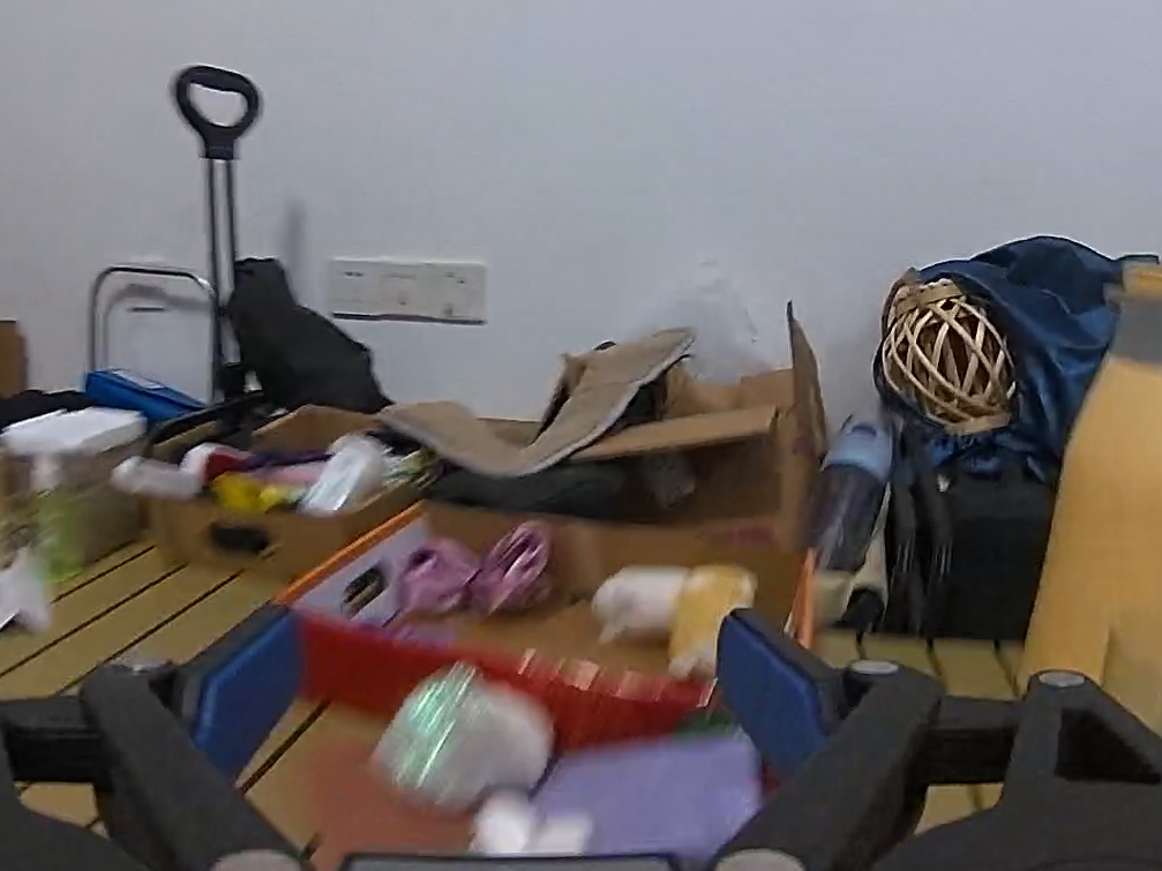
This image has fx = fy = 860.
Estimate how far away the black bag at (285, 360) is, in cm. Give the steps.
Real span ≈ 13.0 cm
Endpoints: (260, 387), (327, 318)
Span in pixels = √((327 − 260)² + (387 − 318)²) = 96 px
Distance = focal length × real span / span in pixels = 860 × 13.0 / 96 = 116.5 cm
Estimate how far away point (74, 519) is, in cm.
71.5
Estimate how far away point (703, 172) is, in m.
1.147
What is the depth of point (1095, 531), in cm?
45.8
